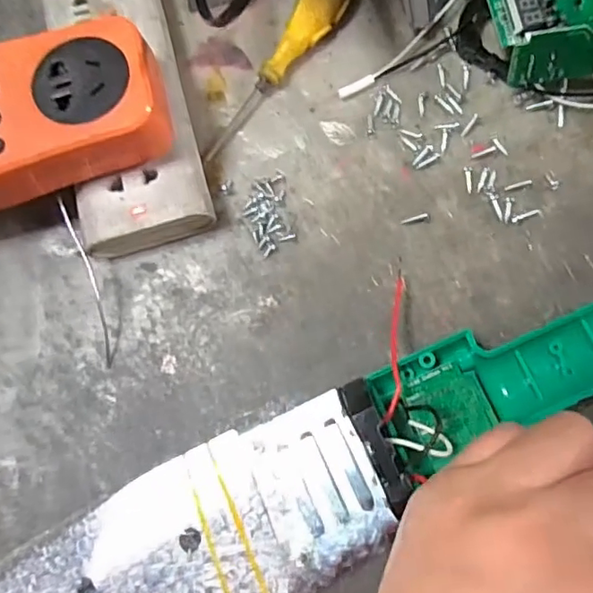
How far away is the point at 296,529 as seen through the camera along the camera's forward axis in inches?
8.93

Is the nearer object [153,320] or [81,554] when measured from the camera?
[81,554]

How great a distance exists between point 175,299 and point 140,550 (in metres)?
0.110

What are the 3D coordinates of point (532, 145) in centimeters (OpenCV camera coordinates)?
(12.7, -8.1, 27.9)

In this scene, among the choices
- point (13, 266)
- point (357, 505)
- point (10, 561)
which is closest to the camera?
point (357, 505)

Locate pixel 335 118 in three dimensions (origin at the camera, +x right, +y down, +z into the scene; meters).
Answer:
(0.022, -0.098, 0.293)

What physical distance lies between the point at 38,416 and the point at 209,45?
8.47 inches

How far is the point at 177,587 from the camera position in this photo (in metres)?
0.233

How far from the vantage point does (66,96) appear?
0.781ft

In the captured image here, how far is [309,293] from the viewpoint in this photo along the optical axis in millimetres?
276

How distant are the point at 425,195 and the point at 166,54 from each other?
15.6 cm

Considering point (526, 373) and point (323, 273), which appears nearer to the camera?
point (526, 373)

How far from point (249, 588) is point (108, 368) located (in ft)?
0.387

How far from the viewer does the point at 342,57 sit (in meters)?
0.301

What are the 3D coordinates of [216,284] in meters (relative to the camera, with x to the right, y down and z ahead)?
(-0.039, -0.007, 0.280)

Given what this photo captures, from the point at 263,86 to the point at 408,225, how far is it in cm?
11.0

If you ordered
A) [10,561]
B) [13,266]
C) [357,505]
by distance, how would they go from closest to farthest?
[357,505]
[10,561]
[13,266]

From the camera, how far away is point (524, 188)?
27.5 centimetres

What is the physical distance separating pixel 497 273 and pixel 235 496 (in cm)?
16.0

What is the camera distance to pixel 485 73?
11.30 inches

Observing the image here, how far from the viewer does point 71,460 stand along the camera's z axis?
0.271 m

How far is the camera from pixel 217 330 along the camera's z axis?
0.276 m

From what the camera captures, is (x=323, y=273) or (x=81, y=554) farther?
(x=323, y=273)
